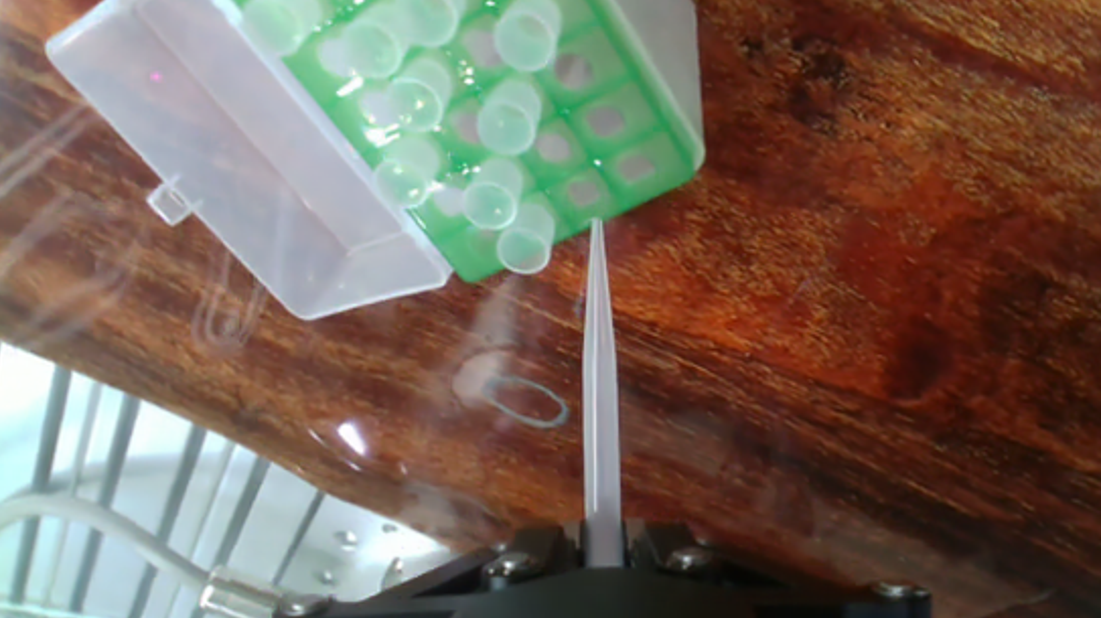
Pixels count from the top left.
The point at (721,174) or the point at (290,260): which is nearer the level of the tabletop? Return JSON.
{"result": "point at (721,174)"}
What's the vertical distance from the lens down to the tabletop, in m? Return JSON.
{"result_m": 0.362}
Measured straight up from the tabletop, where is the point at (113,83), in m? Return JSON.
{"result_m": 0.086}
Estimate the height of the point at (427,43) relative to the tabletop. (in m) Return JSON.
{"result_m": 0.149}
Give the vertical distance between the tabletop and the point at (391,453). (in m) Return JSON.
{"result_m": 0.000}
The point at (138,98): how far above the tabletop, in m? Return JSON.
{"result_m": 0.082}
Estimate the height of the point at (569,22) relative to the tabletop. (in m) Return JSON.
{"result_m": 0.136}
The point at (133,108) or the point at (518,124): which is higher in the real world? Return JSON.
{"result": "point at (518,124)"}
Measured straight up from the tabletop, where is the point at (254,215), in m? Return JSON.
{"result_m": 0.079}
